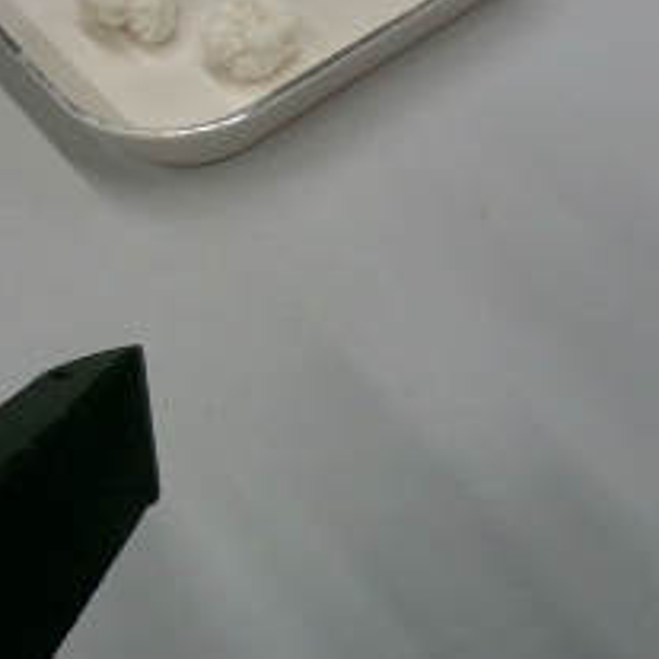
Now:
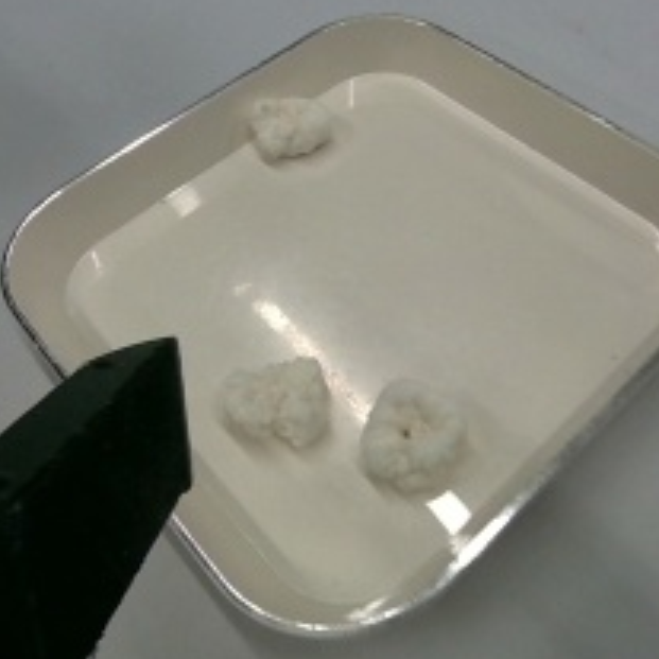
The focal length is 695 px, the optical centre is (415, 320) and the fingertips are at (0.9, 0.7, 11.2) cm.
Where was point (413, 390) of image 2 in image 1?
out of view
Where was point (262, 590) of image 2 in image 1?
[96, 115]
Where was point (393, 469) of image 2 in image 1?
[228, 51]
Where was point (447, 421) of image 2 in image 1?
[278, 17]
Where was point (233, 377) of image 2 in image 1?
out of view
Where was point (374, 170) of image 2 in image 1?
out of view
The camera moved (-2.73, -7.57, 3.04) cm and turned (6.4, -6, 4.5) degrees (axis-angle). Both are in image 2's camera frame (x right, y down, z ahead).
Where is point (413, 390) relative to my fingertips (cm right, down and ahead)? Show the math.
In image 1: out of view, so can't triangulate
Estimated depth ~ 15.5 cm
Right of the camera = (x - centre x) * depth / focal length = (413 - 415) * 15.5 / 695 = 0.0 cm
Down from the camera = (y - centre y) * depth / focal length = (390 - 320) * 15.5 / 695 = 1.6 cm
Offset = (right, down, depth) - fingertips = (0.0, 1.6, 15.5) - (0.9, 0.7, 11.2) = (-0.9, 0.9, 4.3) cm
Between the fingers? no
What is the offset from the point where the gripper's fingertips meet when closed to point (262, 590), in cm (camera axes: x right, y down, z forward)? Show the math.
In image 1: (96, 115)
Lens distortion: small
With the camera's turn undone = (96, 115) rotated by (-6.4, 6, -4.5) degrees = (176, 225)
Parallax in y = 225 - 590 = -365 px
Pixels from centre = 225 - 320 = -95 px
Depth = (focal length * move down - pixels from centre * move ahead) / parallax = (695 * (-7.57) - (-95) * 3.04) / (-365) = (-5261.15 - (-288.8)) / (-365) = -4972.35 / (-365) = 13.6 cm
Right of the camera = (x - centre x) * depth / focal length = (262 - 415) * 13.6 / 695 = -3.0 cm
Down from the camera = (y - centre y) * depth / focal length = (590 - 320) * 13.6 / 695 = 5.3 cm
Offset = (right, down, depth) - fingertips = (-3.0, 5.3, 13.6) - (0.9, 0.7, 11.2) = (-3.9, 4.6, 2.4) cm
Between the fingers? no
